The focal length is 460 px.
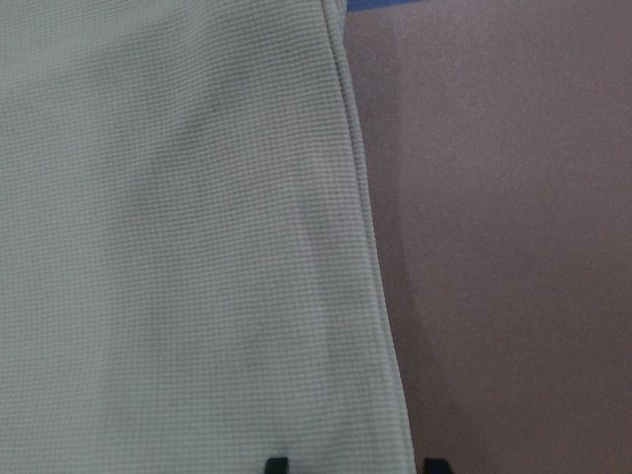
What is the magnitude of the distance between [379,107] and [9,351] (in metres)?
0.175

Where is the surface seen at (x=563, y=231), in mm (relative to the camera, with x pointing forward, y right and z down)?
(163, 88, -1)

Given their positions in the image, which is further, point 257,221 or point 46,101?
point 46,101

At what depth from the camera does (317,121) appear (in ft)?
0.562

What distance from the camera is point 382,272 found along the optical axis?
0.561 ft

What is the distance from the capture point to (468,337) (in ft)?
0.538

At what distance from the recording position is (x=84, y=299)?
17.9 centimetres

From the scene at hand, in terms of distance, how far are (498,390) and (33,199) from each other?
0.639ft

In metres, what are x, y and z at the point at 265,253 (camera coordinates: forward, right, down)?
(0.166, -0.019, 0.006)

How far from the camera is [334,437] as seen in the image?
0.152 meters

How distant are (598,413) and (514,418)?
2.8 centimetres

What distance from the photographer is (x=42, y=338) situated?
18.0cm

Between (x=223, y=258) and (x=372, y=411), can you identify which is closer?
(x=372, y=411)

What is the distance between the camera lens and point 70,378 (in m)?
0.175

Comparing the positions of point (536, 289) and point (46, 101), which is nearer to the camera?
point (536, 289)

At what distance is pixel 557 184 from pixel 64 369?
0.649 feet

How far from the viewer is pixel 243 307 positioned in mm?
165

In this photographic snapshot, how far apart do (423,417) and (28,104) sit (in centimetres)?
20.1

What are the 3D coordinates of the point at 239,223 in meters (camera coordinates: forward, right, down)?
(0.171, -0.029, -0.004)

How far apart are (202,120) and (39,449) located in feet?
0.456

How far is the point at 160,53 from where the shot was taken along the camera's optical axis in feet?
0.603
